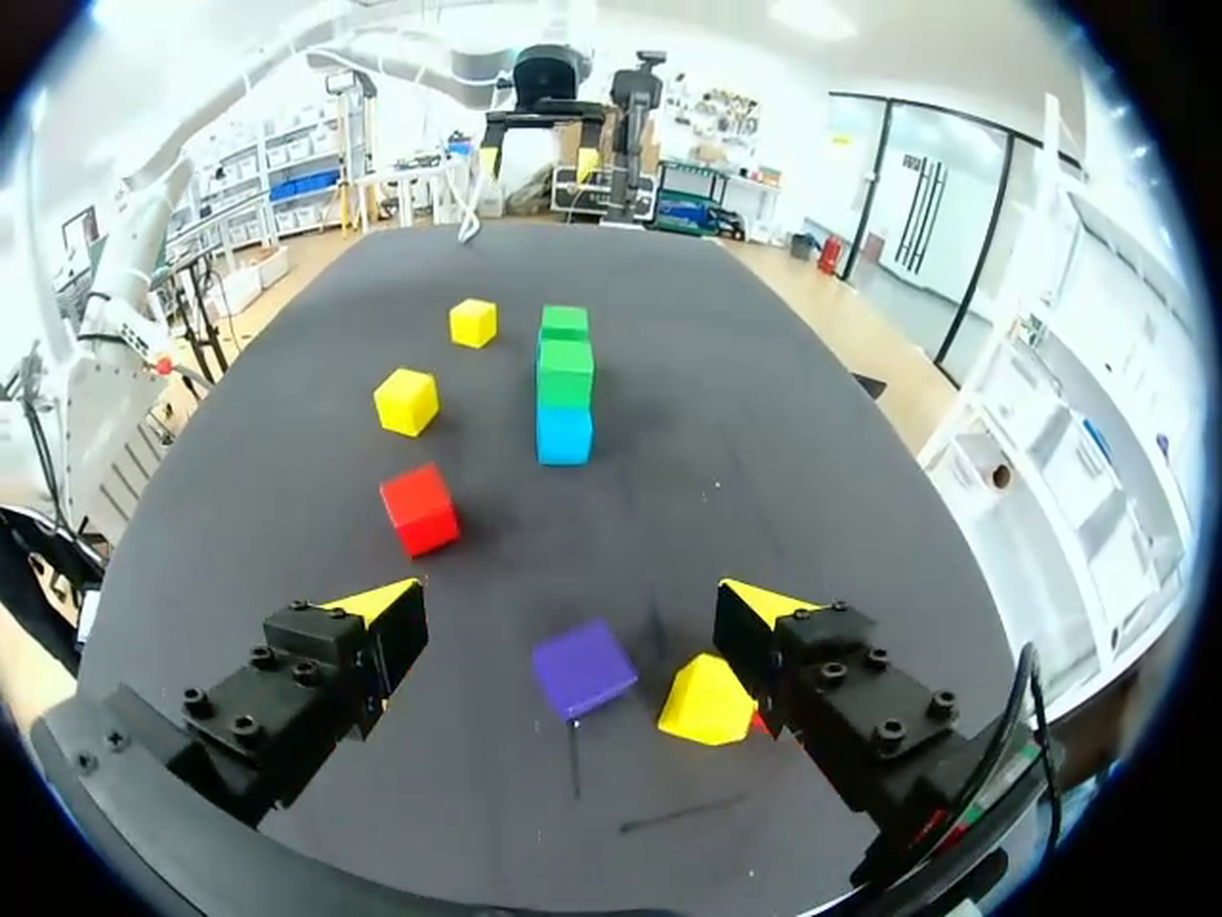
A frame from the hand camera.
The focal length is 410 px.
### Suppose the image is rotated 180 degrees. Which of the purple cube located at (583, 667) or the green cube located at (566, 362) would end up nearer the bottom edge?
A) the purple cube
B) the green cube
B

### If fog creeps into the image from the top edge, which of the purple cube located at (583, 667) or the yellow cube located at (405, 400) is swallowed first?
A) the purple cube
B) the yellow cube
B

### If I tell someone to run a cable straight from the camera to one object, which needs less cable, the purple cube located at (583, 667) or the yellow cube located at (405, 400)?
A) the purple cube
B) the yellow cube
A

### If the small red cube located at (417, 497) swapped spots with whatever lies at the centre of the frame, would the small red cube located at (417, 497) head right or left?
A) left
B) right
B

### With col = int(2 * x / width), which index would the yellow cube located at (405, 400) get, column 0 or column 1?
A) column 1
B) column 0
B

